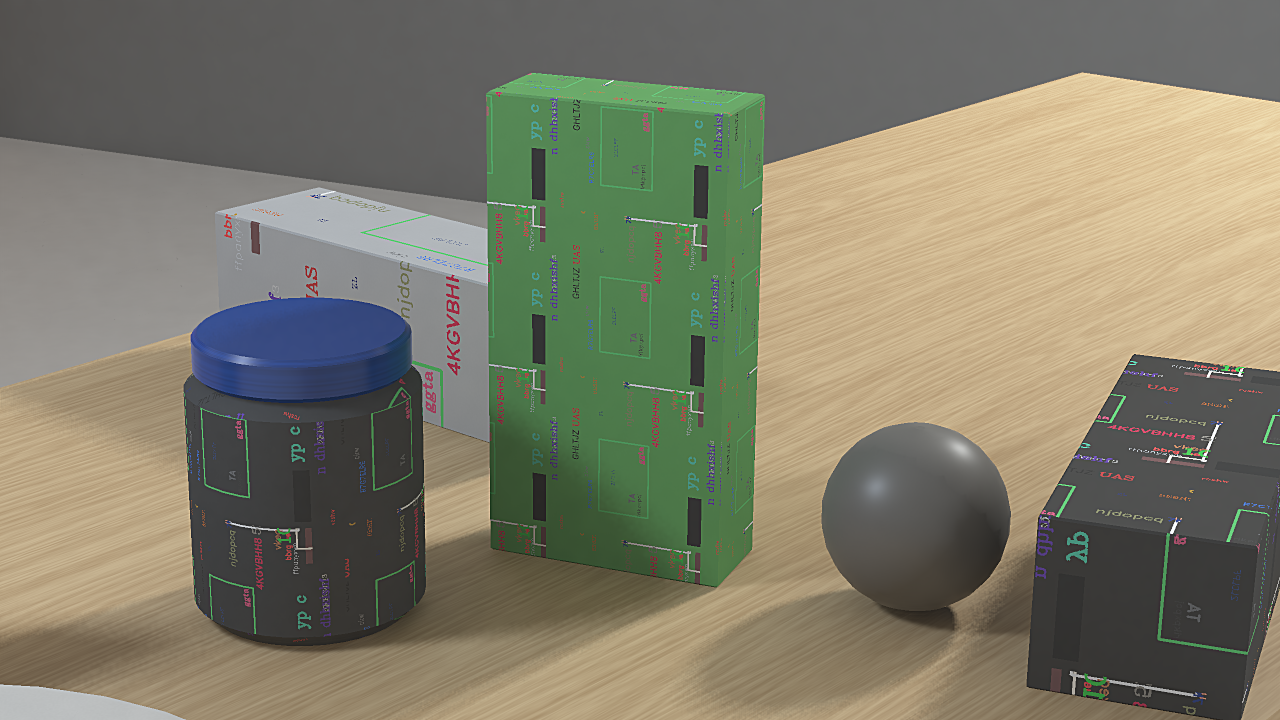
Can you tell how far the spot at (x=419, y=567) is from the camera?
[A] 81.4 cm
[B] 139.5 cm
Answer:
A
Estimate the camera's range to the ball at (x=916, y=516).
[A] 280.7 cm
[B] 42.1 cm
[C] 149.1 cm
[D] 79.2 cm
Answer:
D
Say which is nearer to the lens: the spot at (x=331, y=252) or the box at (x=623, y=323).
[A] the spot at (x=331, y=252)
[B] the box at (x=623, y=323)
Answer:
B
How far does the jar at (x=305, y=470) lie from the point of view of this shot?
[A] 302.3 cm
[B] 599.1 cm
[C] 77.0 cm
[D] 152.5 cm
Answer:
C
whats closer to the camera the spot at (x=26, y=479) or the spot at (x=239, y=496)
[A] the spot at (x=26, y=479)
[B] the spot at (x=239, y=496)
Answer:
B
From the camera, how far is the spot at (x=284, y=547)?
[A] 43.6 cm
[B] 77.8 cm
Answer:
B
